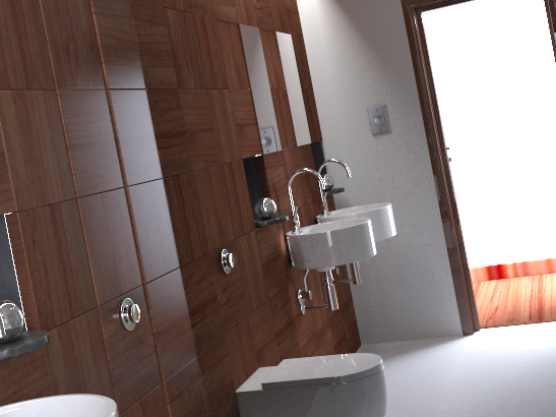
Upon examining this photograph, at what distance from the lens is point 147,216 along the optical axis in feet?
9.71

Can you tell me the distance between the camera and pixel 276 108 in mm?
2988

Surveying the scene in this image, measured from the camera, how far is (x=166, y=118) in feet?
10.2

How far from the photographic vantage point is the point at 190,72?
3.05 m

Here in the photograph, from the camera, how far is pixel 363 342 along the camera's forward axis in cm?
301

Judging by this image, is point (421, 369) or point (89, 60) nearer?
point (89, 60)

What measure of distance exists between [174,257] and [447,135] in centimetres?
100

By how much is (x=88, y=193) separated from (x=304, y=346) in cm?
93

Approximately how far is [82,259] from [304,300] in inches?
32.9

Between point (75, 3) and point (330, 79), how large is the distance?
848 millimetres

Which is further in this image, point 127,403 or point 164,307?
point 164,307

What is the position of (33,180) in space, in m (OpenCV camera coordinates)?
(-0.65, -0.07, 2.34)

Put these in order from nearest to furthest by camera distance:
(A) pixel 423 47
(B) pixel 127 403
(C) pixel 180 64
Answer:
1. (B) pixel 127 403
2. (A) pixel 423 47
3. (C) pixel 180 64

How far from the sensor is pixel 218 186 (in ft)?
10.1

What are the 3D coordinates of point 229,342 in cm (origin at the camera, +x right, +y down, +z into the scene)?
(-17, 46, 314)

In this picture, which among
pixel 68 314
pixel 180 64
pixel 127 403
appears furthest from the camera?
pixel 180 64

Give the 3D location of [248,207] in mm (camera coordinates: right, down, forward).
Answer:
(-101, -2, 3057)

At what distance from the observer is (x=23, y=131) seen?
2.33 m

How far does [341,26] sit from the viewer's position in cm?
290

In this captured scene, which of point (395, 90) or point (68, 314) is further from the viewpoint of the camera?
point (395, 90)

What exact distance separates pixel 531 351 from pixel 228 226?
1034mm

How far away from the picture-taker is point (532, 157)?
110 inches

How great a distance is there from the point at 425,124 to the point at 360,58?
0.96ft
